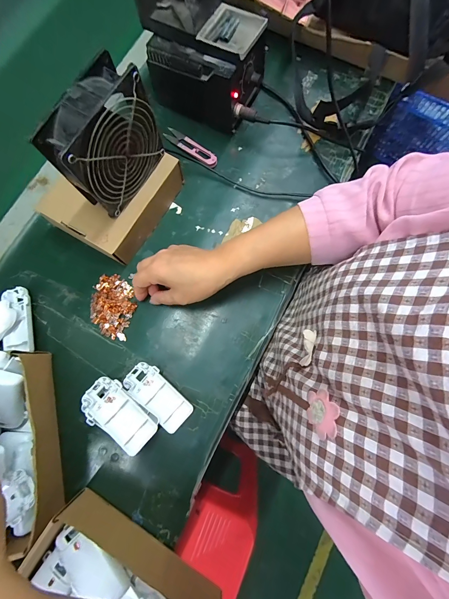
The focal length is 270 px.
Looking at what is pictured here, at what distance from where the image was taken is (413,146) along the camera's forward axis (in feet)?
3.69

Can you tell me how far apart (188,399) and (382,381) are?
241 millimetres

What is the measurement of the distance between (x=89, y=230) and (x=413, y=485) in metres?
0.40

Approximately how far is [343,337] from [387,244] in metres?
0.09

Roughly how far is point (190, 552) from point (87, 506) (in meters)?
0.39

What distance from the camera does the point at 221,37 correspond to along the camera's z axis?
35.2 centimetres

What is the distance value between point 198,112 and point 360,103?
27.3 centimetres

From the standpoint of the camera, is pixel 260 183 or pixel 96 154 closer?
pixel 96 154

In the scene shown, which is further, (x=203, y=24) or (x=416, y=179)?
(x=203, y=24)

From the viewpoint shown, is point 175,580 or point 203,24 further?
point 203,24

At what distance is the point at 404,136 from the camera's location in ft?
3.62

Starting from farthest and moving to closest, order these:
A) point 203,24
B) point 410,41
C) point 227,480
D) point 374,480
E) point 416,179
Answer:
point 227,480 > point 410,41 > point 203,24 > point 416,179 > point 374,480

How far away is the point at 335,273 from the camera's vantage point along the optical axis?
286 millimetres

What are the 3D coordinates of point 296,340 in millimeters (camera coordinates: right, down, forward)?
(92, 52, 338)

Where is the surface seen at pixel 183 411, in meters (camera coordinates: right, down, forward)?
(-0.052, 0.144, 0.343)

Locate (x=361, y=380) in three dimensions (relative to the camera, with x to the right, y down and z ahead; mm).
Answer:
(109, 65, 211)

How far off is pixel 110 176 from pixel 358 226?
285 mm

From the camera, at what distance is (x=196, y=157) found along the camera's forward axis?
42.3 cm

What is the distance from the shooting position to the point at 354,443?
0.655 ft

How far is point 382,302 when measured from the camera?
209 mm

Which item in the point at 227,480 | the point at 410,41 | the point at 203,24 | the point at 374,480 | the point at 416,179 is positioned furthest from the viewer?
the point at 227,480

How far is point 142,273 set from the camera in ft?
1.07

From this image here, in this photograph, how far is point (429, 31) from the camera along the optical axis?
0.41 meters
